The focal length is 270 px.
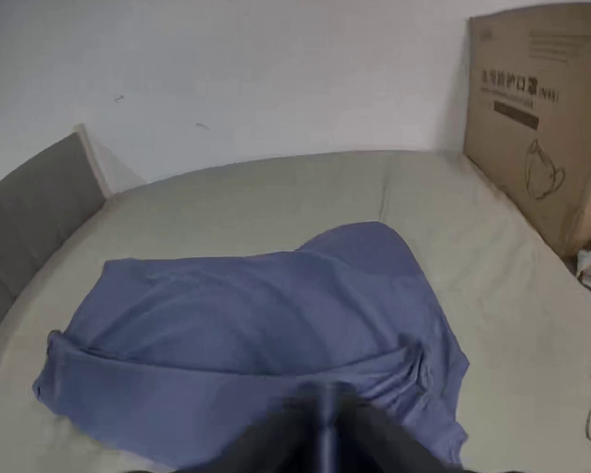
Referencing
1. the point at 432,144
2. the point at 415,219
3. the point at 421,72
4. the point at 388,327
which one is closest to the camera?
the point at 388,327

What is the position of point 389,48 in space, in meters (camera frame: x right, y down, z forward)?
(0.268, -0.601, 0.671)

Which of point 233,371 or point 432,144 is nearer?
point 233,371

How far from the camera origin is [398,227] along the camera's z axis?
1.527 ft

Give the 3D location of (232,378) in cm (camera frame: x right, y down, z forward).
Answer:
(-7.5, 15.7, 26.8)

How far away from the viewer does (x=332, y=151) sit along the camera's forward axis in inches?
35.30

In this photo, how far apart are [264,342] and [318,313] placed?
7.7 centimetres

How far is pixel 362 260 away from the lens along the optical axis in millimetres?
386

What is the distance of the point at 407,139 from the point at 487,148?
0.277 meters

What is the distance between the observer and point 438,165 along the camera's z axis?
2.307 ft

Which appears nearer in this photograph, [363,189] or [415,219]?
[415,219]

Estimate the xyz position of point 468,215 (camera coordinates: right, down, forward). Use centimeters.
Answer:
(35.0, -5.4, 46.9)

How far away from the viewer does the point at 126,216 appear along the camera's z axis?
2.569 ft

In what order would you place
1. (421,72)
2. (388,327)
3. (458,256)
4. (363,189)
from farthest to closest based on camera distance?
(421,72) → (363,189) → (458,256) → (388,327)

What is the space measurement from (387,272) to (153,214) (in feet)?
2.215

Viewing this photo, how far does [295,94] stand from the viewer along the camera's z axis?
80.6 cm

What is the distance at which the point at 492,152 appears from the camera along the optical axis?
59.4cm

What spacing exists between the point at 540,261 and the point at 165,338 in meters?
0.630

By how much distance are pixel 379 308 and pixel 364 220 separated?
0.730 feet

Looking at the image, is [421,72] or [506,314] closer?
[506,314]

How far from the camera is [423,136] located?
81.3 cm

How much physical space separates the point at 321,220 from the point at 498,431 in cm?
45.1

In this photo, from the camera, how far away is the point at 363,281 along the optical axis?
35.4cm
